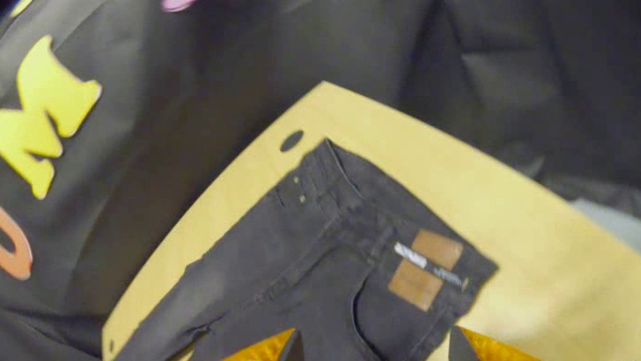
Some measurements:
[request] For this image, is the camera closer to pixel (x=537, y=138) or not, when compared with pixel (x=272, y=312)? True or false?
[reply] false
[request] For this image, is the camera closer to pixel (x=364, y=355) or not, when compared with pixel (x=179, y=96)? True or false?
[reply] true
[request] For this image, is the camera closer to pixel (x=350, y=169) or not, when compared with pixel (x=562, y=214)? True or false?
[reply] false
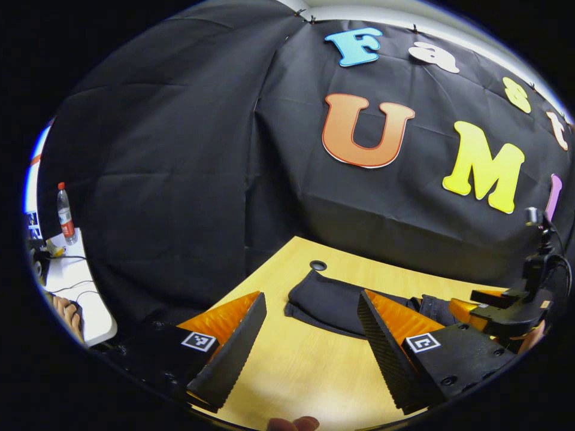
[request] For this image, is the camera closer to pixel (x=361, y=245) or not, when compared with pixel (x=452, y=211)? True or false?
[reply] false
[request] For this image, is the camera closer to pixel (x=200, y=260) or not, when compared with pixel (x=398, y=177)? True or false?
[reply] false
[request] For this image, is the camera closer to pixel (x=199, y=316) or not, when compared with pixel (x=179, y=181)? True or false?
[reply] true
